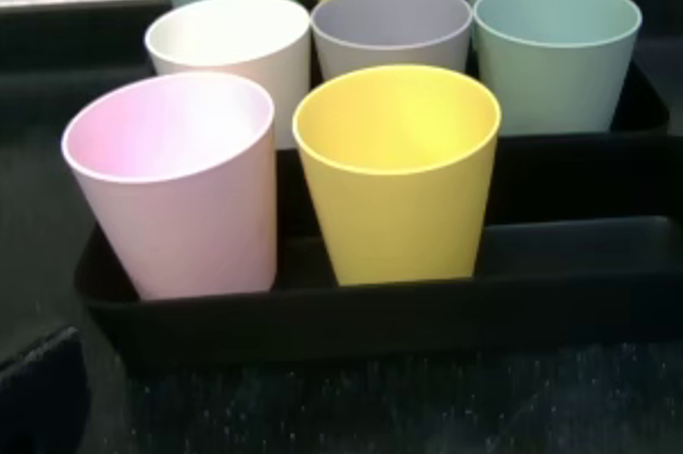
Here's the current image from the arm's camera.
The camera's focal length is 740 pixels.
Not the length, the width: how wide is the pink cup seen at (x=171, y=187)? Tell me briefly. Around 6.8 cm, I'd say.
From this vantage point, how far off is the black tray seen at (x=597, y=255)? Answer in a sentence. I'd say 33.0 cm.
Compare the depth of the pale green cup seen at (x=557, y=51) and the pink cup seen at (x=171, y=187). Which is farther? Tell me briefly. the pale green cup
